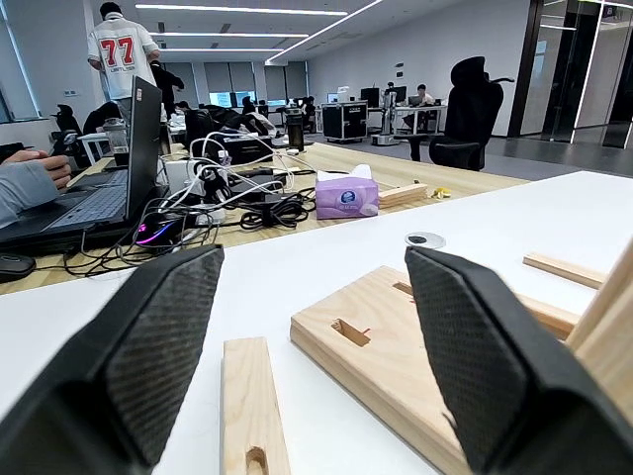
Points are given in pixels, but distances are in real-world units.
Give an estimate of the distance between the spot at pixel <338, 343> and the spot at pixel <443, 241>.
311 mm
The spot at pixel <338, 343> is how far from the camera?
234 mm
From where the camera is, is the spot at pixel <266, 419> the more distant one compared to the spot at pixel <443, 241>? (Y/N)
N
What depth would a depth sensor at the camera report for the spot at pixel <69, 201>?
719 mm
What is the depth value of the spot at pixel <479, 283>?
65 mm
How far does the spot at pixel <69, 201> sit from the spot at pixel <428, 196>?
865 mm
